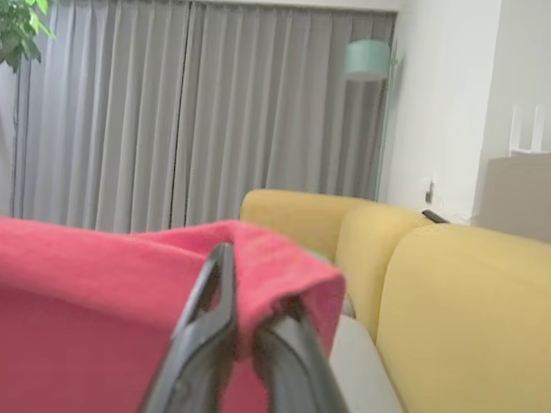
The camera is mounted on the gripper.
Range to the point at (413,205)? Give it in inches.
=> 90.5 in
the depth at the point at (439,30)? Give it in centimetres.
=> 221.2 cm
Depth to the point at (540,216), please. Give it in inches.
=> 45.9 in
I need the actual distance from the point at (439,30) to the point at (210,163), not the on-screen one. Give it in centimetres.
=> 188.2 cm
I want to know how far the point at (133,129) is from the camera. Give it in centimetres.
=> 349.9 cm
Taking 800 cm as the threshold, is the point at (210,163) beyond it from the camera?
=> nope
